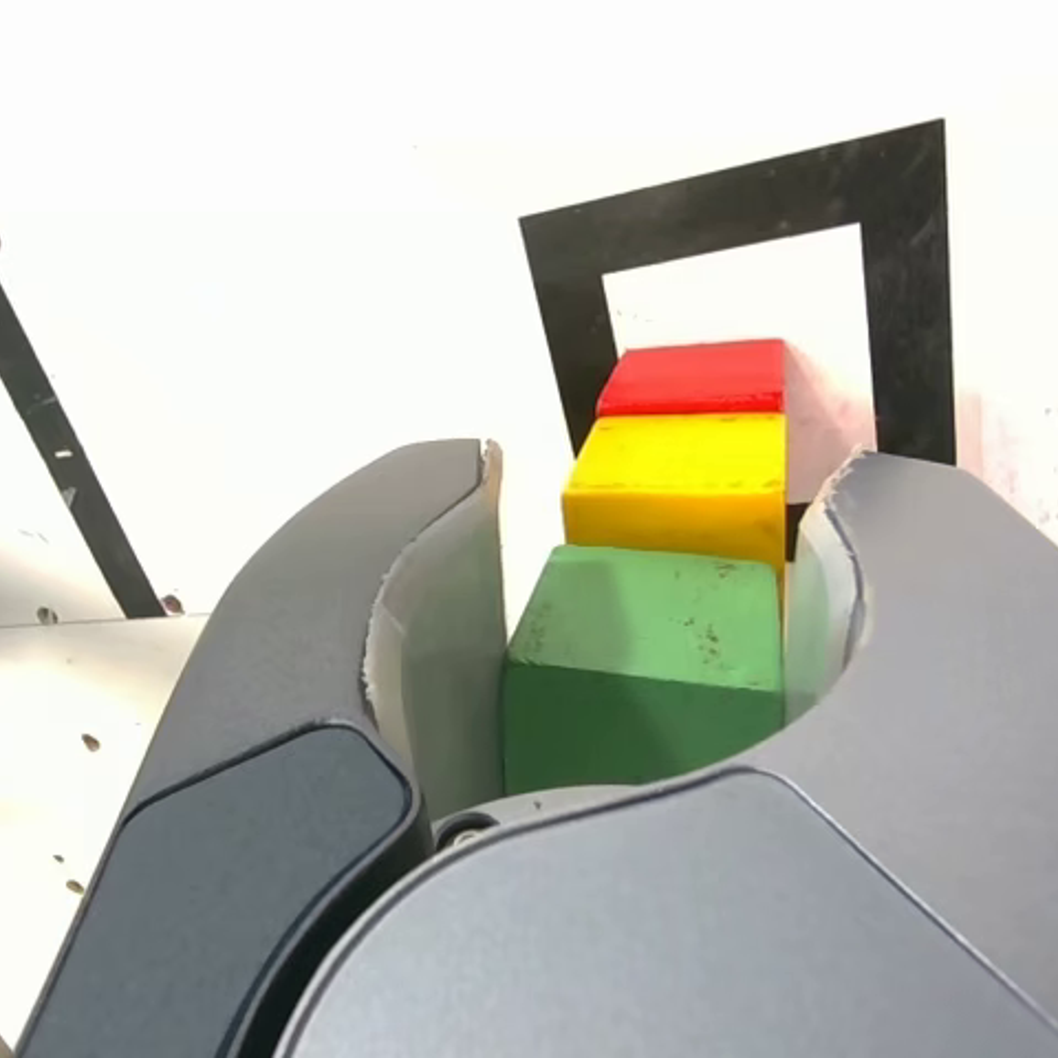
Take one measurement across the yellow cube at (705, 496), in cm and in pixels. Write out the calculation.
True size ≈ 3.6 cm
Edges: (563, 493), (783, 498)
Size in pixels = √((783 − 563)² + (498 − 493)²) = 220 px
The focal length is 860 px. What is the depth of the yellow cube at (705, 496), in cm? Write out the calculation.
Distance from the camera = focal length × true size ÷ size in pixels = 860 × 3.6 ÷ 220 = 14.1 cm
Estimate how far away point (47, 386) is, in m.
0.287
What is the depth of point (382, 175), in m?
0.222
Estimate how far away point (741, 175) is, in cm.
19.9
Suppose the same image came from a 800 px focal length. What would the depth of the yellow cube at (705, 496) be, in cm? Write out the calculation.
Distance from the camera = focal length × true size ÷ size in pixels = 800 × 3.6 ÷ 220 = 13.1 cm
